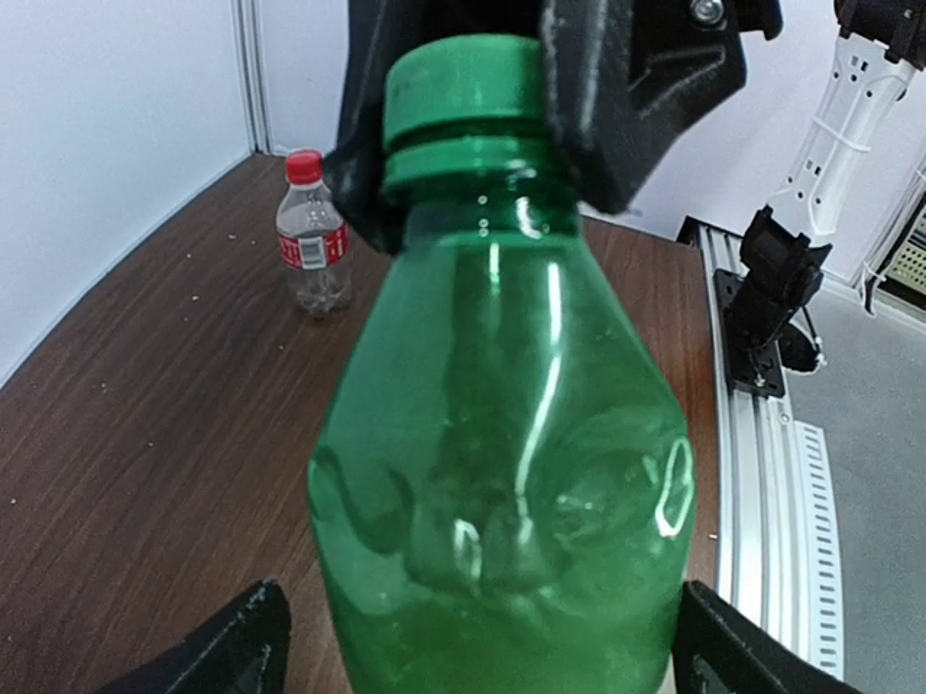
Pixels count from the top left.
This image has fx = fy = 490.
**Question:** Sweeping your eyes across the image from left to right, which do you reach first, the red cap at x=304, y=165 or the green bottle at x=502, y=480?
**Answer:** the red cap

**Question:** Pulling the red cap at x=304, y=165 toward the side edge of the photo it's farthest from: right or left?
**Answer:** right

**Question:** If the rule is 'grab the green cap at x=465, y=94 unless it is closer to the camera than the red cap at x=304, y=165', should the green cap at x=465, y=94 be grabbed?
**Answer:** no

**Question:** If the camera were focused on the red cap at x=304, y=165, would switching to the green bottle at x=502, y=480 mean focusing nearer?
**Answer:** yes

